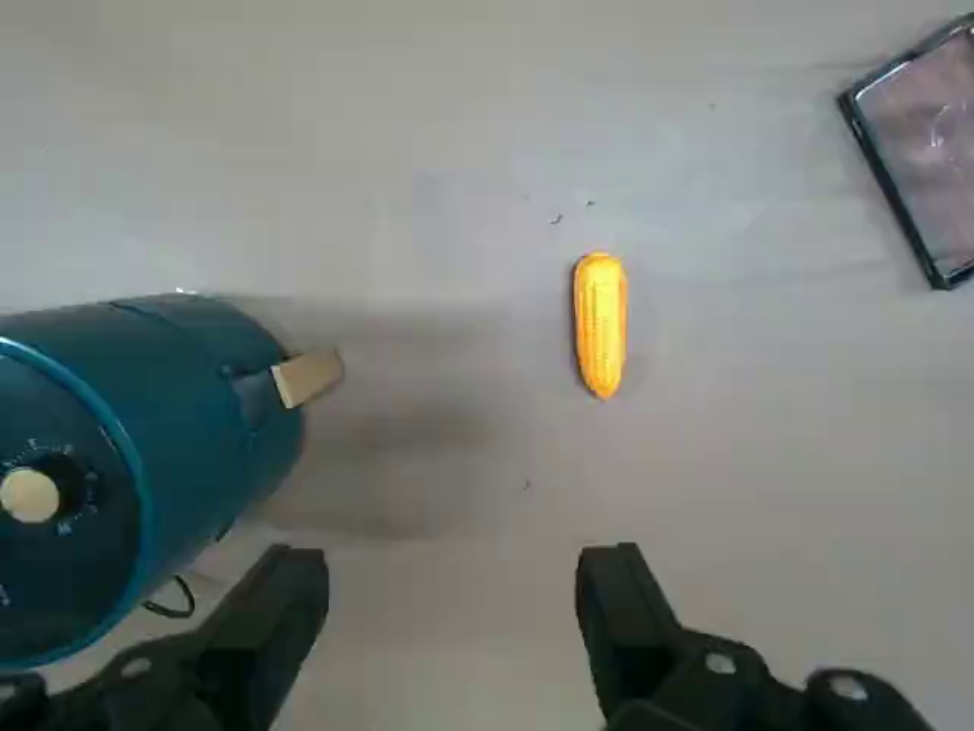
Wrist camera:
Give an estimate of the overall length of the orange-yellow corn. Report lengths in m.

About 0.13 meters

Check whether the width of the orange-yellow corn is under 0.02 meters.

No

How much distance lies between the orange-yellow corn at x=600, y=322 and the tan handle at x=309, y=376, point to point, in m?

About 0.26 meters

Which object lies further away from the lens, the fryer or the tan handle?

The tan handle

